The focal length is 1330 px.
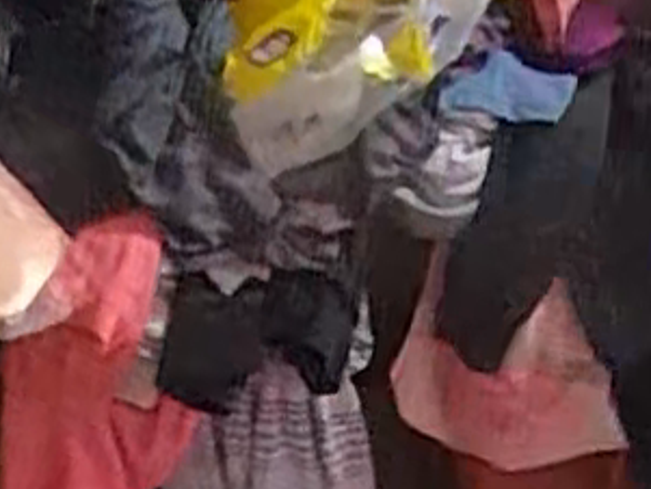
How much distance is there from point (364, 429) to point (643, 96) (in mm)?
370

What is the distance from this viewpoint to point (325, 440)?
3.624 feet

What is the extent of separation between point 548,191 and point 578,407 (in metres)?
0.181

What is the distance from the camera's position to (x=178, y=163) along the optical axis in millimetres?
1021

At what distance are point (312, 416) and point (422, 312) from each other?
4.88 inches

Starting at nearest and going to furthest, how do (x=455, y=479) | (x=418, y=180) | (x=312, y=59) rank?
(x=312, y=59)
(x=418, y=180)
(x=455, y=479)

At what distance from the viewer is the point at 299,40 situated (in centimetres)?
98.9

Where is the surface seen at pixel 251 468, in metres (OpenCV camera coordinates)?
(-0.060, 0.183, 1.097)

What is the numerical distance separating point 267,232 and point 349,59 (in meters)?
0.146

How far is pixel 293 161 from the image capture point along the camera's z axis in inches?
41.43

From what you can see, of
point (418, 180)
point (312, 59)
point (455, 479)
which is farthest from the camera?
point (455, 479)

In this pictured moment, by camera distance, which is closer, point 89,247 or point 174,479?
point 89,247

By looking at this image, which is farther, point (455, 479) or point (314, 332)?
point (455, 479)

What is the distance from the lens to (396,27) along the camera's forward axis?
102.2cm

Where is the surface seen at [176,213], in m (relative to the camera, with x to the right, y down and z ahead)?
(-0.111, -0.023, 0.997)

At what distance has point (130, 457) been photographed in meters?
1.065

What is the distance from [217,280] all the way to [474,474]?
1.046ft

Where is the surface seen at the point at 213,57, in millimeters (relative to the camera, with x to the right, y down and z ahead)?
(-88, -146, 1045)

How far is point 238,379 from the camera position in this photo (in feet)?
3.436

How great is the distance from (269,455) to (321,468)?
2.04 inches

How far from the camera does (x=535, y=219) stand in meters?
1.099

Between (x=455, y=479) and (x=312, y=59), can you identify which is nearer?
(x=312, y=59)
